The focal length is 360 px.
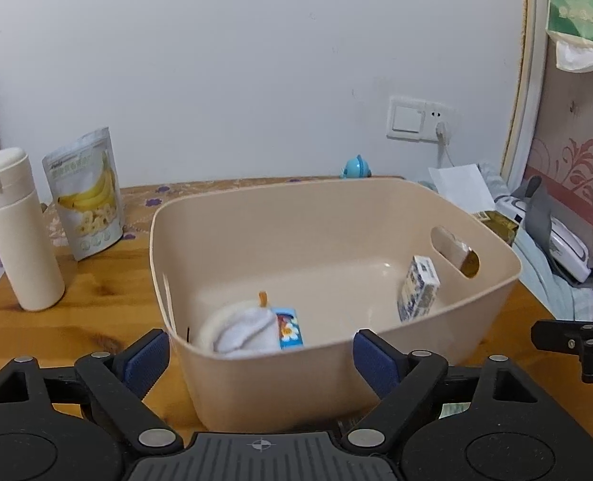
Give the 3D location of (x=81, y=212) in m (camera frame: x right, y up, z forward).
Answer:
(-0.275, 0.038, 0.395)

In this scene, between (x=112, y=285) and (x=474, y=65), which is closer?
(x=112, y=285)

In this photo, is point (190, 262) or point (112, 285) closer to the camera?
point (190, 262)

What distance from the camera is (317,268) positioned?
0.415m

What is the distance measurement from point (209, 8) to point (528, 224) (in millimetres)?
693

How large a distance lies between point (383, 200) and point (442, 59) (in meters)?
0.472

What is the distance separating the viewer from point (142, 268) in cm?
41.0

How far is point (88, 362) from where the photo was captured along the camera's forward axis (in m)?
0.083

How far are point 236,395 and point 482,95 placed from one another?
0.841m

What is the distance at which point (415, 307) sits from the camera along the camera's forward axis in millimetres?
335

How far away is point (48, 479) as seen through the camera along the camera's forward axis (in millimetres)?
38

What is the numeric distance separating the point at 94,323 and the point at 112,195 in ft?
0.648

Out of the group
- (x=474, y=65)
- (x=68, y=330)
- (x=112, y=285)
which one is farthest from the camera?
(x=474, y=65)

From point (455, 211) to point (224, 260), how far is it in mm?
251

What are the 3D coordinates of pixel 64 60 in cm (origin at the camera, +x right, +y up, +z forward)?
(-39.3, 32.0, 45.9)

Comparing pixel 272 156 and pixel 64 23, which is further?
pixel 272 156

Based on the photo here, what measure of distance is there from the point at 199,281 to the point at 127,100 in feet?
1.277

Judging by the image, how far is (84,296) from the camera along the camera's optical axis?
0.354m

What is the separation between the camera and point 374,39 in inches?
23.45

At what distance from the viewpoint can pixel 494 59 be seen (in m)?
0.674

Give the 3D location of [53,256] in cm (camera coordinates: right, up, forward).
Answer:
(-27.0, -1.7, 32.9)

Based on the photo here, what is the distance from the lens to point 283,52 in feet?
1.874

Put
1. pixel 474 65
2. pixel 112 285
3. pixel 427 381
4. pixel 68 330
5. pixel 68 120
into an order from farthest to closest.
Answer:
pixel 474 65
pixel 68 120
pixel 112 285
pixel 68 330
pixel 427 381
